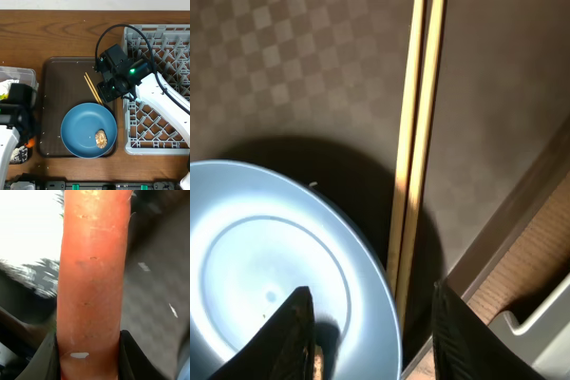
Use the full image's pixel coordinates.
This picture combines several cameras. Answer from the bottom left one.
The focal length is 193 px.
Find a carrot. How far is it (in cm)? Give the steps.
Location: (93, 261)
Opposite edges: (59, 270), (122, 275)
Size in the image = √((122 − 59)² + (275 − 270)²) = 63 px
Actual size ≈ 2.5 cm
Distance from the camera = focal length × actual size ÷ size in the image = 193 × 2.5 ÷ 63 = 7.7 cm
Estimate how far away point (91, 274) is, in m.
0.071
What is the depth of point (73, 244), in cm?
7.1
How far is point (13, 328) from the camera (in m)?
0.238
